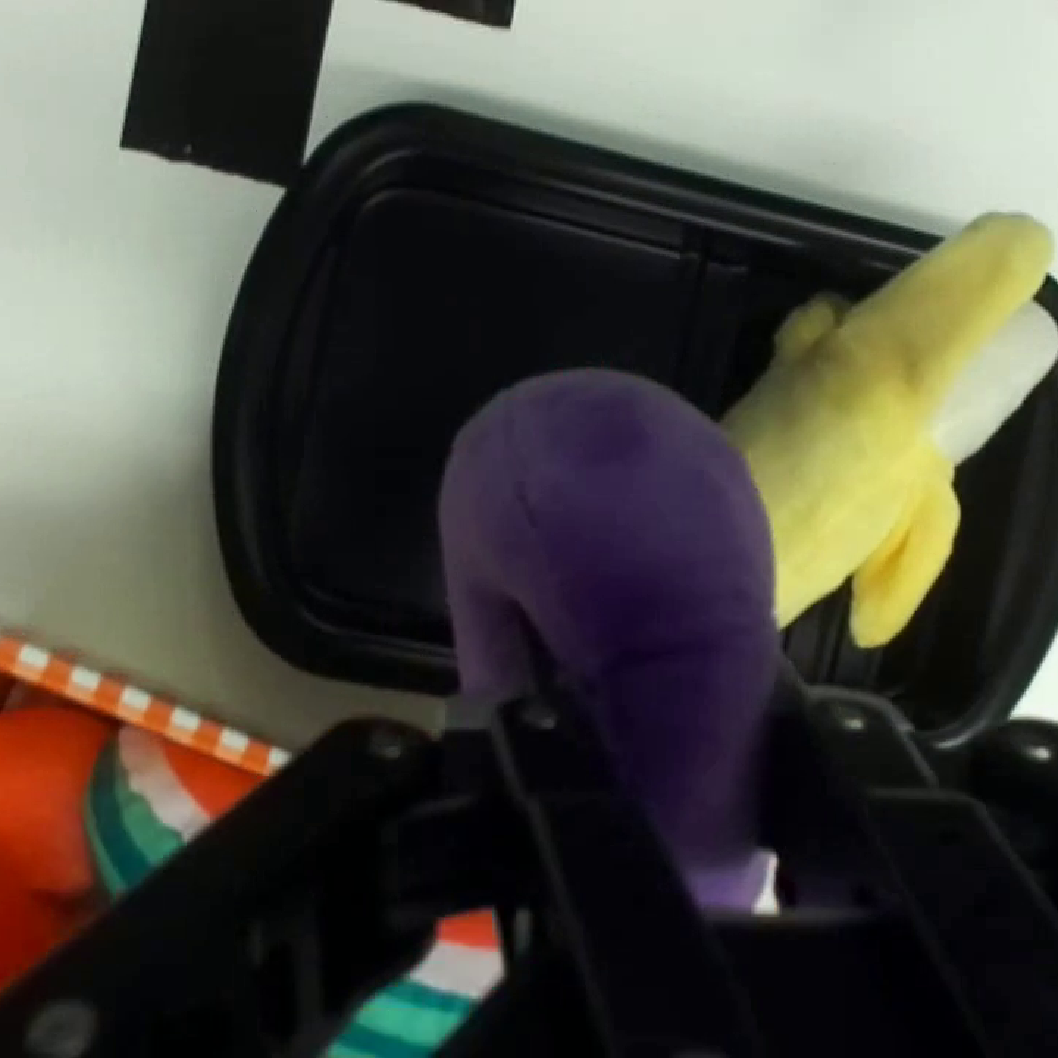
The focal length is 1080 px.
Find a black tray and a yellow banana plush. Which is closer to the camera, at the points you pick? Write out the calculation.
Black tray: pixel (484, 254), depth ≈ 31.4 cm
Yellow banana plush: pixel (829, 423), depth ≈ 27.1 cm
Depths: 27.1 < 31.4
Closer to the camera: yellow banana plush
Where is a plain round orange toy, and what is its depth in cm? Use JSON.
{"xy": [6, 839], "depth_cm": 25.0}
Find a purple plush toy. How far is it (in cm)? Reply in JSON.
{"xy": [607, 548], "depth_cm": 14.9}
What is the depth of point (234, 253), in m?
0.308
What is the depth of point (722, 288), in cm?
32.5
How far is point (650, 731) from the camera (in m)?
0.137
